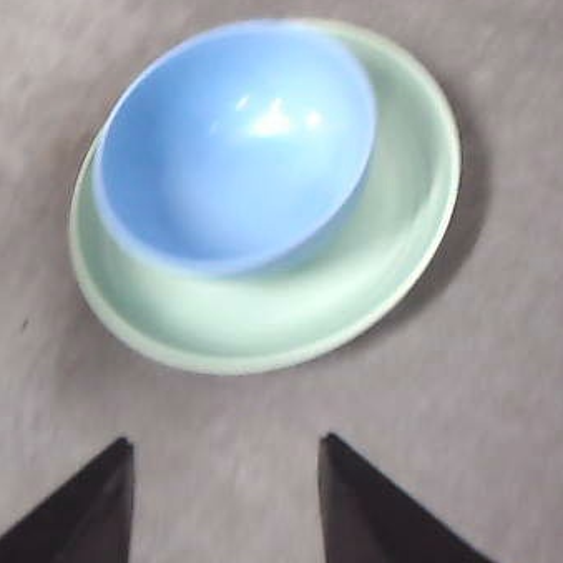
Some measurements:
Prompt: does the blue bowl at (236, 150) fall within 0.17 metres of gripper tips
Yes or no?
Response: No

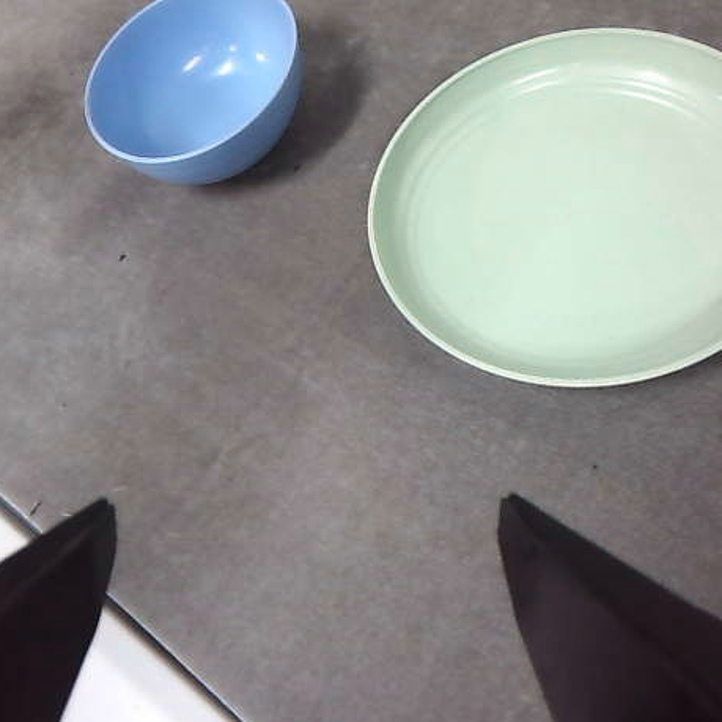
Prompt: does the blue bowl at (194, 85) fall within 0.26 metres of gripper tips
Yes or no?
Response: No

